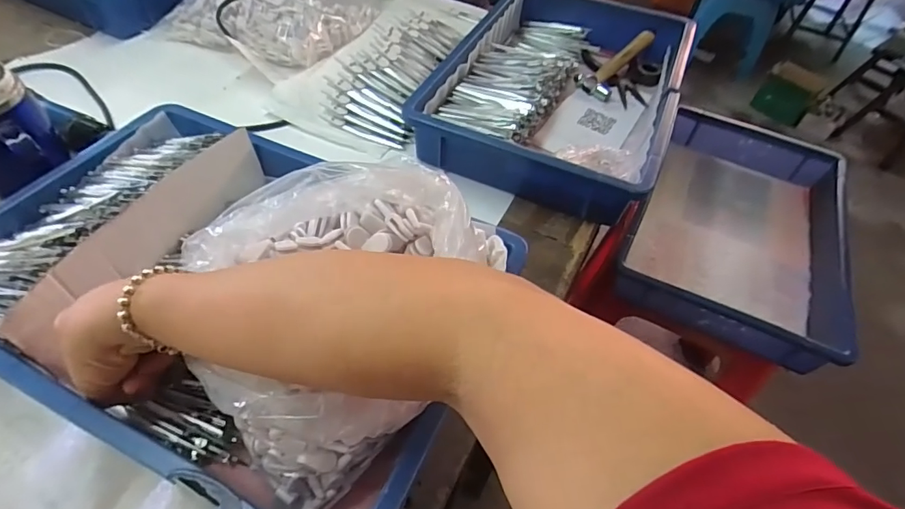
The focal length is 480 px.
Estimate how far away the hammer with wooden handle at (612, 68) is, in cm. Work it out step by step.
Opposite edges: (576, 86), (655, 34)
Actual size ~ 14.5 cm
Apparent size = sqrt((655 - 576)**2 + (86 - 34)**2) = 95 px
Depth = focal length * actual size / apparent size = 480 * 14.5 / 95 = 73.3 cm
